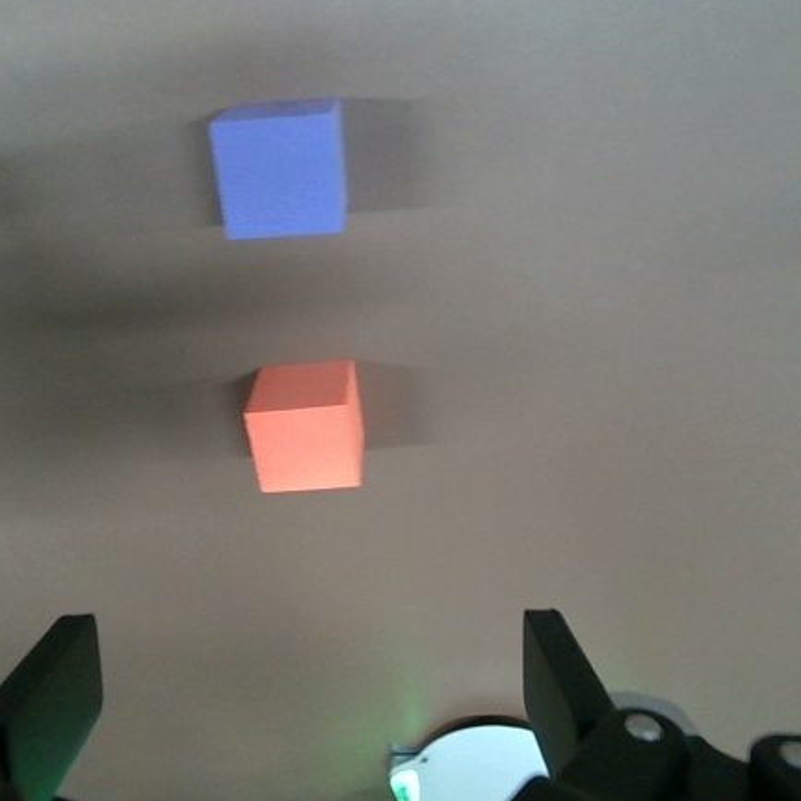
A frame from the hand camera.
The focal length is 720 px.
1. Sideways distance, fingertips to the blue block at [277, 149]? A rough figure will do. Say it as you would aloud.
Left one inch.
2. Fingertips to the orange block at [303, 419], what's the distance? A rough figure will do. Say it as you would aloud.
Ten inches.
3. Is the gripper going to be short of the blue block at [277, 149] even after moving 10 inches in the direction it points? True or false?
False.
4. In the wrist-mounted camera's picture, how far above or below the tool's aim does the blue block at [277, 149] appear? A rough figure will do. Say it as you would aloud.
Up six inches.
